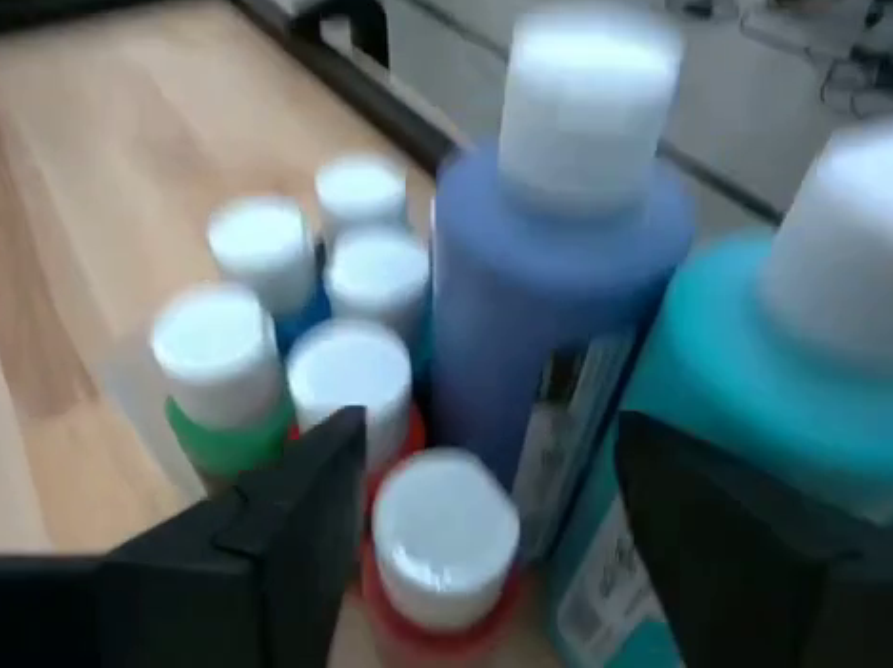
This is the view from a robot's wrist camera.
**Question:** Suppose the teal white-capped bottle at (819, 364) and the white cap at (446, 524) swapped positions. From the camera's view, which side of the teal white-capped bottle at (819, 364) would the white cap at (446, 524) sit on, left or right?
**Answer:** Right.

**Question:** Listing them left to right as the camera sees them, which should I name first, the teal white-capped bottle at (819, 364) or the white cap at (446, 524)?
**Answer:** The white cap.

